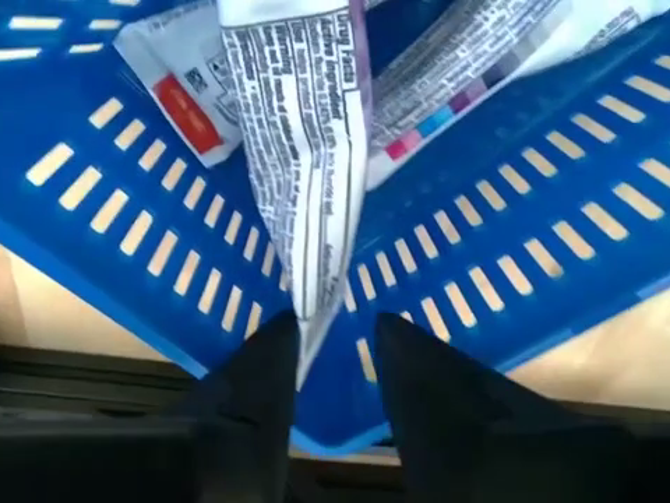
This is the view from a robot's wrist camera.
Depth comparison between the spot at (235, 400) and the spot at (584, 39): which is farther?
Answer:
The spot at (584, 39)
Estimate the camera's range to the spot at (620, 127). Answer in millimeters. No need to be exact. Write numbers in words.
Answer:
One hundred eleven millimetres
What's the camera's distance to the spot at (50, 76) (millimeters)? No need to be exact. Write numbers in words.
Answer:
Eighty-two millimetres
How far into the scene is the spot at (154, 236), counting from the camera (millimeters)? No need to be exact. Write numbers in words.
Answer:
Ninety-four millimetres
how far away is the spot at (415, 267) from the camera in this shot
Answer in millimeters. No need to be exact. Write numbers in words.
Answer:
One hundred thirty millimetres
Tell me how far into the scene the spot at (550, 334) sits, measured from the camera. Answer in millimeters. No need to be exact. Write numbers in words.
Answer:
Ninety-eight millimetres
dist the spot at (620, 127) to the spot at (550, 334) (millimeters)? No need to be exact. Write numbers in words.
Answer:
Fifty-three millimetres
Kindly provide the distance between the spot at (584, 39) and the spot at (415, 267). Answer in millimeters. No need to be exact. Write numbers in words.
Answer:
Sixty-five millimetres
